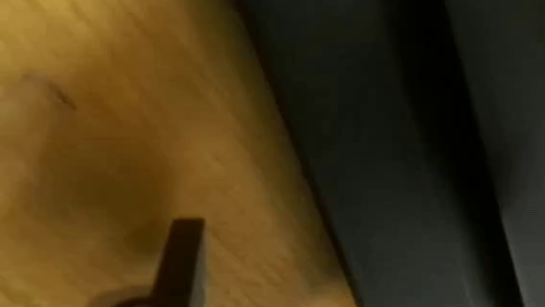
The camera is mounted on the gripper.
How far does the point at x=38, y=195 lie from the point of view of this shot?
15.0 centimetres
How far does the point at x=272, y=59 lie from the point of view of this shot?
14.1 centimetres
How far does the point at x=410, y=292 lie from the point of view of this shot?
17.2 centimetres
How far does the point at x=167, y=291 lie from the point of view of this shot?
12.5 centimetres
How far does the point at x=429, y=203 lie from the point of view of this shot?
16.4 centimetres
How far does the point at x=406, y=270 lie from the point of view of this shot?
16.9 centimetres
